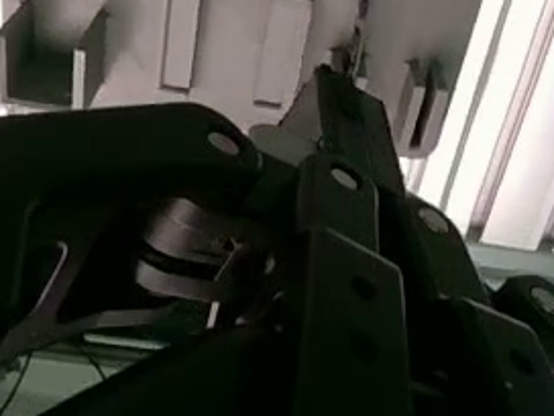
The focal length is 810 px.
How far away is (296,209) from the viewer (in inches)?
4.49

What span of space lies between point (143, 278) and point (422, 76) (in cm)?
27.5

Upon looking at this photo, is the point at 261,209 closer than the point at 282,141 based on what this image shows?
Yes

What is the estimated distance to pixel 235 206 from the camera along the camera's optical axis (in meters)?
0.11

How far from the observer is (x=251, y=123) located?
382mm

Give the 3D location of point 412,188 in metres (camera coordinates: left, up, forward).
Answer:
(-0.069, 0.010, 0.411)

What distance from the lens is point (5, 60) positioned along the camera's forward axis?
0.33 metres

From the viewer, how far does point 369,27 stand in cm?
35.4

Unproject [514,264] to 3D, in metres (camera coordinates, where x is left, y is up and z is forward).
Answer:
(-0.127, -0.030, 0.433)

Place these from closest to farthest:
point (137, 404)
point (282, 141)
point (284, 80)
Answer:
point (137, 404) → point (282, 141) → point (284, 80)

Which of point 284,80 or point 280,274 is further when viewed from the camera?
point 284,80

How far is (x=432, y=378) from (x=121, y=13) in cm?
29.0

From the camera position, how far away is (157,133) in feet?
0.36

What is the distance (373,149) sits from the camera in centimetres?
14.4

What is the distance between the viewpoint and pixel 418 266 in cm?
11.5

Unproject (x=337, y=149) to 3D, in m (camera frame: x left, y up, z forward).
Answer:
(-0.010, 0.010, 0.138)

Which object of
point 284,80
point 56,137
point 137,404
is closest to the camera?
point 137,404

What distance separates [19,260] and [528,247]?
0.38m

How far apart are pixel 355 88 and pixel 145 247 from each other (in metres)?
0.07

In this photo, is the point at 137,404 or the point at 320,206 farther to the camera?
the point at 320,206

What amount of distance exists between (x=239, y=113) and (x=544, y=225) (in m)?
0.17

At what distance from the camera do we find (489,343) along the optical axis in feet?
0.31

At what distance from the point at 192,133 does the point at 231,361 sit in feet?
0.13
